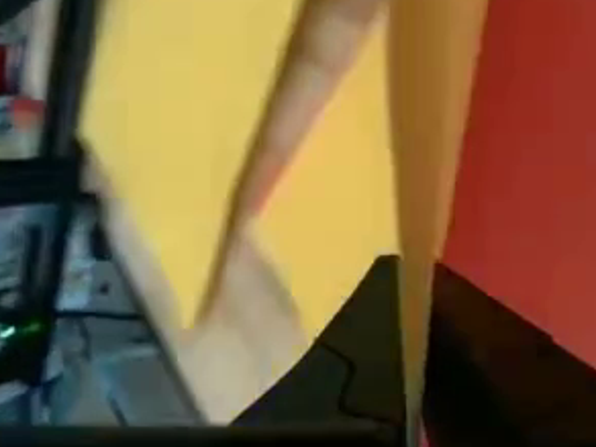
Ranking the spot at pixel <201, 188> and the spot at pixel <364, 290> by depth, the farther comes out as the spot at pixel <201, 188>.
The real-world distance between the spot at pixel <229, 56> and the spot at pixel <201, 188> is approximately 3.4 inches.
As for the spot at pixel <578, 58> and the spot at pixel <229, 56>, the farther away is the spot at pixel <229, 56>.
